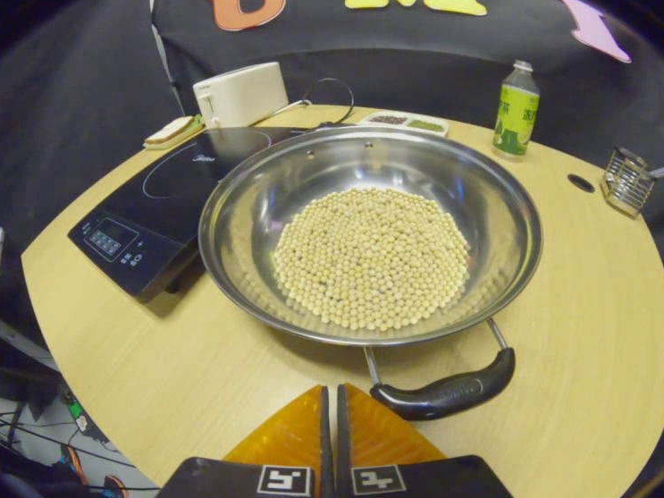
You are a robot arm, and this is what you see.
A string stretched from the handle seen at (447, 392) to the pot seen at (371, 235) would measure 18.3 centimeters.
A string stretched from the induction cooktop seen at (156, 208) to the point at (237, 458) would measure 31.2 centimeters.
A string stretched from the point at (334, 347) to the point at (516, 349) would measure 15.1 centimeters.
